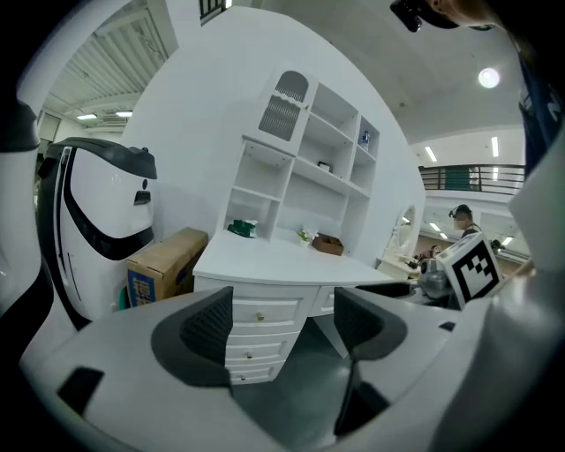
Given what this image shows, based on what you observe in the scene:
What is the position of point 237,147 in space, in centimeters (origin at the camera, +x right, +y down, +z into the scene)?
(-33.6, -55.5, 83.9)

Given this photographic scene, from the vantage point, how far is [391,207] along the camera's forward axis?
140.6 centimetres

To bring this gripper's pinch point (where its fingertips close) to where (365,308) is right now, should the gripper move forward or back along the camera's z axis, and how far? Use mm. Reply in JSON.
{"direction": "back", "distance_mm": 58}

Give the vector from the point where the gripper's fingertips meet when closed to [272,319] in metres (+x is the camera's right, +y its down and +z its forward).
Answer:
(-0.048, 0.255, 0.278)

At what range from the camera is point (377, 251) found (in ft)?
4.75

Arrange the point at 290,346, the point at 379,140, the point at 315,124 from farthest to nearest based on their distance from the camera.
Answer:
the point at 379,140 → the point at 315,124 → the point at 290,346

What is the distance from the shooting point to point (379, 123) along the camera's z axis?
116.7cm

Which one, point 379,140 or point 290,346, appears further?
point 379,140

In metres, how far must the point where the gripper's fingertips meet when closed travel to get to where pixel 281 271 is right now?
0.33

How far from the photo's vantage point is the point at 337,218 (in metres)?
1.17

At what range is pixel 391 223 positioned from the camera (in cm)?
145.9

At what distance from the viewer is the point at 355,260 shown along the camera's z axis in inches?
35.27

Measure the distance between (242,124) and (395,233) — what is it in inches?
82.21

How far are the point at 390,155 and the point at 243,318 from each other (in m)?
2.08

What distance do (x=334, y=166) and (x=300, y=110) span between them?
0.49m

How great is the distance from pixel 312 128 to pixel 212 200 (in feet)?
2.82

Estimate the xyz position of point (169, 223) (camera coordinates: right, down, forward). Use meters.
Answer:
(-0.828, -0.015, 0.792)

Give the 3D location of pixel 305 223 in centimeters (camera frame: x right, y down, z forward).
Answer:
(17.7, -1.7, 108.4)

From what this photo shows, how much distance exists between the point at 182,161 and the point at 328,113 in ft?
3.93

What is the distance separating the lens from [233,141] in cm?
82.4

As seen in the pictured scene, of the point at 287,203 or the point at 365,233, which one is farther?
the point at 365,233

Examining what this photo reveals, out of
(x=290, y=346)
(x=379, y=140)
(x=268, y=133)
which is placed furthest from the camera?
(x=379, y=140)

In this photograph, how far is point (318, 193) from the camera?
107.0cm

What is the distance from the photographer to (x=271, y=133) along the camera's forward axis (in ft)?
1.96

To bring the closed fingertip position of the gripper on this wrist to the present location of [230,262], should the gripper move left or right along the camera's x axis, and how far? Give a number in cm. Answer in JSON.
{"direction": "left", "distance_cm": 17.0}

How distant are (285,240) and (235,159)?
60.8 centimetres

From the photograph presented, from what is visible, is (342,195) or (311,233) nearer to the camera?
(311,233)
